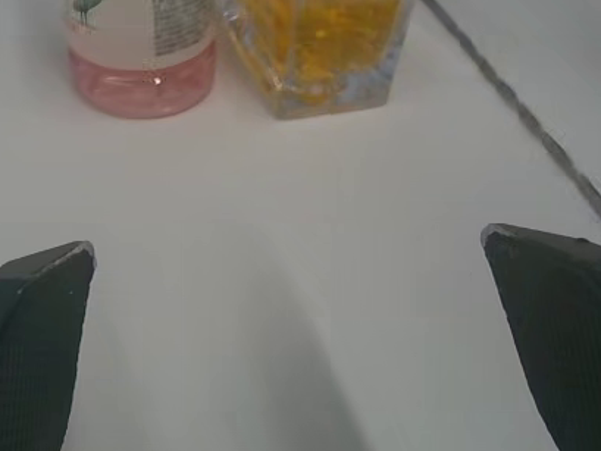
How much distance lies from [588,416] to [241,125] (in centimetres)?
18.3

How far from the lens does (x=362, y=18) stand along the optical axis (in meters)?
0.22

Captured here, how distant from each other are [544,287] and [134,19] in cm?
16.7

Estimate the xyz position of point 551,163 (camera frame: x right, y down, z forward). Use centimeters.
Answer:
(9.9, -2.5, 24.0)

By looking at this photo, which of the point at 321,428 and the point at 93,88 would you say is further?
the point at 93,88

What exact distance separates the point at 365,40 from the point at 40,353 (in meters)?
0.19

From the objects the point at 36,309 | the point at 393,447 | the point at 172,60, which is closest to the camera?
the point at 36,309

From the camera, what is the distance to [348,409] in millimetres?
159

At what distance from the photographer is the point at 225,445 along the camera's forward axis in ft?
0.48

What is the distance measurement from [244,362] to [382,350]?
4.0 centimetres

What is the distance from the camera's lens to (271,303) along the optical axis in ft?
0.59

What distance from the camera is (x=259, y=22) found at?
0.23 meters

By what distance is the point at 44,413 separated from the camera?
0.07m

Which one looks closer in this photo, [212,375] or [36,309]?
[36,309]

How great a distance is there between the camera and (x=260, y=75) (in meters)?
0.25

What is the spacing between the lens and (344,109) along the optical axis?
248 millimetres

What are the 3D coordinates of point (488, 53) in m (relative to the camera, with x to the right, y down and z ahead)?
(0.092, -0.085, 0.292)

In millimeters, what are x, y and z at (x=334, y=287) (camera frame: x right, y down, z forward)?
(10, 19, 185)

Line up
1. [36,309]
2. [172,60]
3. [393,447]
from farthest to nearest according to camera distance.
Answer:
[172,60]
[393,447]
[36,309]

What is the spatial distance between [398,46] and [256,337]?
0.445 feet

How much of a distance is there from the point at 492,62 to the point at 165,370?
0.716 feet

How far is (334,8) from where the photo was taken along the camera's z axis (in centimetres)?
21.4
